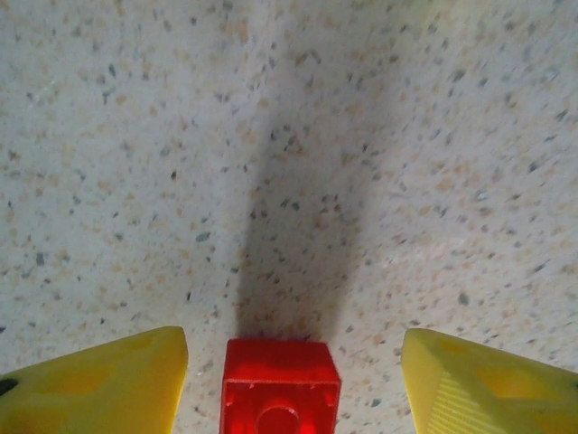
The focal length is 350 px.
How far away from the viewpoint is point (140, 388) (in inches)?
2.69

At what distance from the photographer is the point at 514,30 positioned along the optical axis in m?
0.104

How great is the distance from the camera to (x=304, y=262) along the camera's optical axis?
0.363 feet

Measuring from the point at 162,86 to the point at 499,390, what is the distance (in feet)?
0.356

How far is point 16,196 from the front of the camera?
9.8 cm

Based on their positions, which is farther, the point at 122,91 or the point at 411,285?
the point at 411,285

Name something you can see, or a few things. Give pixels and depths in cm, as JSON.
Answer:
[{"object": "speckled tabletop", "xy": [136, 136], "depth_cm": 9.8}, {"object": "small red plastic brick", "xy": [281, 388], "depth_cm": 9.3}]

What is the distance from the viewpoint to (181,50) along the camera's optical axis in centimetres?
9.5

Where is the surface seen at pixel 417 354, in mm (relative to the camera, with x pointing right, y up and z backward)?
(30, -33, -82)

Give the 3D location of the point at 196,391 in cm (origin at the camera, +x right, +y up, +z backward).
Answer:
(-3.1, -5.8, -11.5)

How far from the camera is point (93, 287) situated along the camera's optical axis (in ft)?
0.345

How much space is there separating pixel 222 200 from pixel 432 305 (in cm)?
7.8

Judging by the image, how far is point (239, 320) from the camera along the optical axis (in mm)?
112

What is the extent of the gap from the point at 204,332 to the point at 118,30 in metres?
0.090

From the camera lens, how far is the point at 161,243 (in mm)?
105

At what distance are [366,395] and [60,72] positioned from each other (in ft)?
0.451
